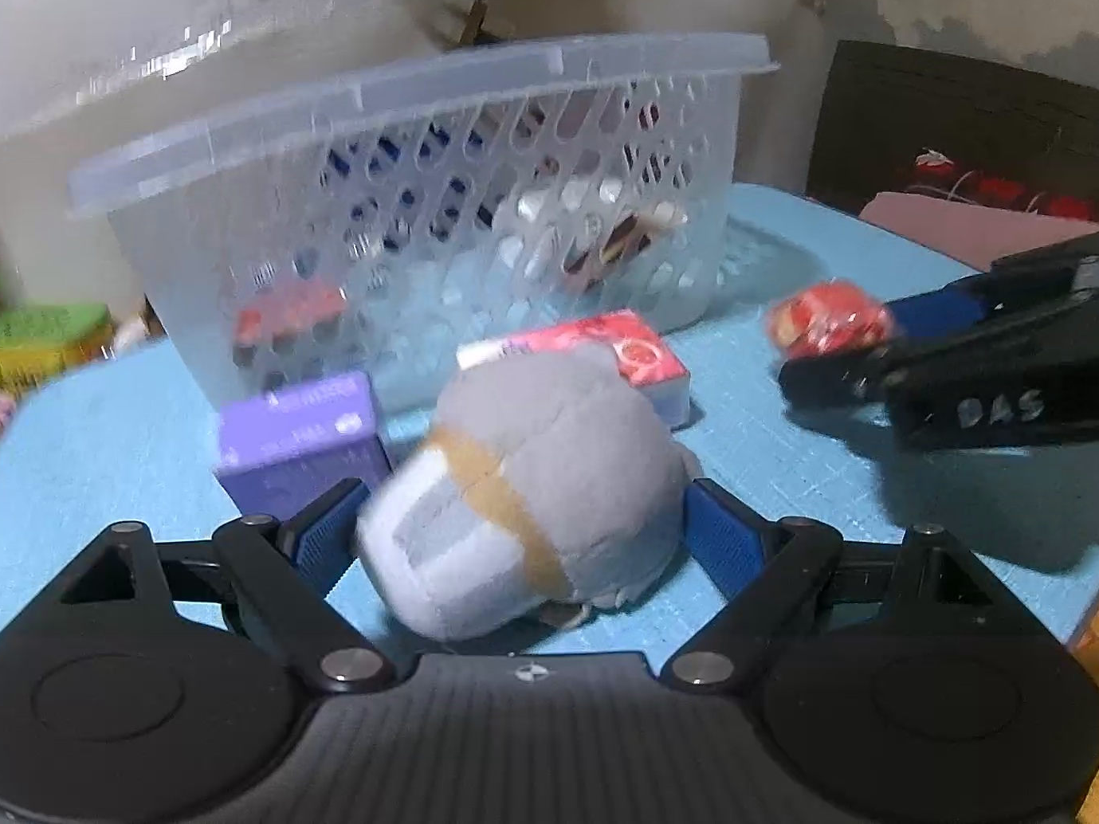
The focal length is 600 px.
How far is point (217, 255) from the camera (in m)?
0.175
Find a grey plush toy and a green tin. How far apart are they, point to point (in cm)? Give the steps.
Grey plush toy: at (526, 498), depth ≈ 11.9 cm
Green tin: at (35, 342), depth ≈ 72.8 cm
Difference in the image plane ≈ 80.6 cm
Depth difference = 72.8 − 11.9 = 60.9 cm
Straight-line distance = √(difference in the image plane² + depth difference²) = √(80.6² + 60.9²) = 101.0 cm
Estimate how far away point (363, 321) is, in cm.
20.9
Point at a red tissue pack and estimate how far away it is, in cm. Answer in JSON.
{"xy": [649, 357], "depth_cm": 19.9}
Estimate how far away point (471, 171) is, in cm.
19.0
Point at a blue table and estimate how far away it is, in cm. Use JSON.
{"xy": [87, 464], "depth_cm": 22.7}
